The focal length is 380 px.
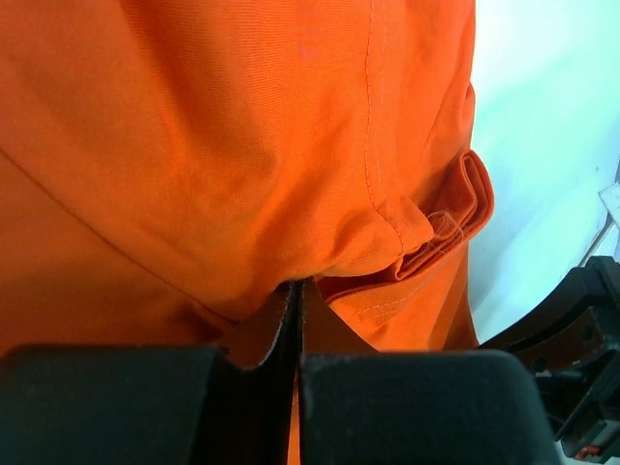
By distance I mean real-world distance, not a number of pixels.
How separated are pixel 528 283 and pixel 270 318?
350 mm

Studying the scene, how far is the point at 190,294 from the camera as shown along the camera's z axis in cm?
11.5

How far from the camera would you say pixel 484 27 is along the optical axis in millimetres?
197

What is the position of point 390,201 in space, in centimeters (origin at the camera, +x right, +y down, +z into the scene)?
(3.1, -1.4, 15.7)

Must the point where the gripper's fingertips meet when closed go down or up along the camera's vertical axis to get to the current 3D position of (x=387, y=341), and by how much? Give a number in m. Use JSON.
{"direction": "down", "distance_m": 0.031}

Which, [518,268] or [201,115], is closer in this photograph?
[201,115]

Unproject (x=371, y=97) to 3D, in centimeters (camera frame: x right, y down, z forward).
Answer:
(2.0, -5.0, 13.5)

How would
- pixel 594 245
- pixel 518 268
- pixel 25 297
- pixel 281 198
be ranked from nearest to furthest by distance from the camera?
pixel 25 297 < pixel 281 198 < pixel 518 268 < pixel 594 245

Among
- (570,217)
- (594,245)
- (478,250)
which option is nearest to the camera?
(478,250)

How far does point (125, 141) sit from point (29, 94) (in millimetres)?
20

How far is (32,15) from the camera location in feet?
0.242

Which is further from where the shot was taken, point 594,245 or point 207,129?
point 594,245

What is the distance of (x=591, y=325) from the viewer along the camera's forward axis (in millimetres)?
179

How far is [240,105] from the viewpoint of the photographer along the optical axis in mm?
99

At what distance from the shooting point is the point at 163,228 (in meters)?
0.101

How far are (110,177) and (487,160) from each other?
21.8 centimetres

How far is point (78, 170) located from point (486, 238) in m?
0.254

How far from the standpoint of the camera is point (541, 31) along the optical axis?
246mm

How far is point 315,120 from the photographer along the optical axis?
0.124m

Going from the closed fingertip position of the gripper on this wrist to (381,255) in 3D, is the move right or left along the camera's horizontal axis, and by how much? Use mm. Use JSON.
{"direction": "right", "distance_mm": 34}

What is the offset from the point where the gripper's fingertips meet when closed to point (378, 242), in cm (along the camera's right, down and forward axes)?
(3.3, -2.2, 0.2)

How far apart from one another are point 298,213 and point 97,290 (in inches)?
2.47

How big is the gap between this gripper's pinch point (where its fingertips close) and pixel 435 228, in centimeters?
8.0

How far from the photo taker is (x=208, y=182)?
105 mm

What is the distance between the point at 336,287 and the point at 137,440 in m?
0.132

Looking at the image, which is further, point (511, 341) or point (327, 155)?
point (511, 341)

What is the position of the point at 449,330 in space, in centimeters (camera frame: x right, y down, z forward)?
(9.0, 6.4, 25.4)
